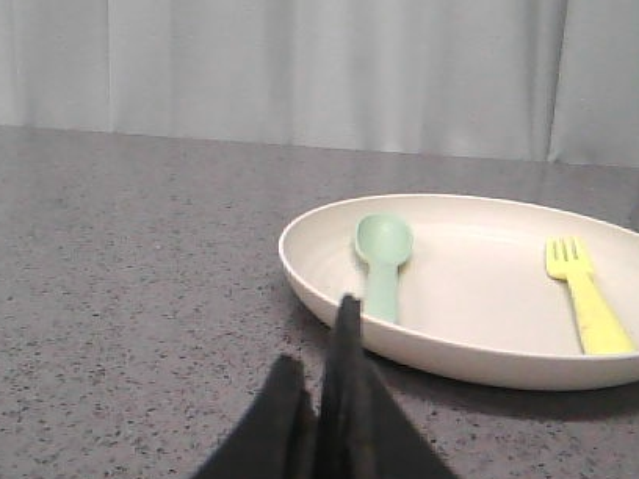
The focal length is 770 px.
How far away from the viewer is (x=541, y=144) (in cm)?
76.0

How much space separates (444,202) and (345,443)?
41.5cm

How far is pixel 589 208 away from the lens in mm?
608

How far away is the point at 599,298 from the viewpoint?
1.299 ft

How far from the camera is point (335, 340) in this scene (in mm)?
126

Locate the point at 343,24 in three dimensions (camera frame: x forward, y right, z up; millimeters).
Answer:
(720, 23, 202)

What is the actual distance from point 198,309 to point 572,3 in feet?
1.635

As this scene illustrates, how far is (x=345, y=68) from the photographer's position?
734 millimetres

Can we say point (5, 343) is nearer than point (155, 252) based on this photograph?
Yes

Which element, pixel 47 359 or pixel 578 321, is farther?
pixel 578 321

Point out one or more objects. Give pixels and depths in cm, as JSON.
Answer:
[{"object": "large round cream plastic plate", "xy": [503, 352], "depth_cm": 29.7}, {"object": "small pale yellow plastic fork", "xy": [584, 302], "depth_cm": 39.5}, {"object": "pale grey-green spoon", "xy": [381, 255], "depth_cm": 43.8}]

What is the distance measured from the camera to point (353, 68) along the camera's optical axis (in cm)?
73.4

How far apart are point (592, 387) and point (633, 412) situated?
2.2 centimetres

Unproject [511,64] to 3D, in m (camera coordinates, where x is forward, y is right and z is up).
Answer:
(0.730, 0.183, 0.166)

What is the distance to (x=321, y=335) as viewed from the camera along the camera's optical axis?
14.67 inches

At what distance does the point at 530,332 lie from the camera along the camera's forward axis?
0.383 meters

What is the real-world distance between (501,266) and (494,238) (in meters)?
0.035
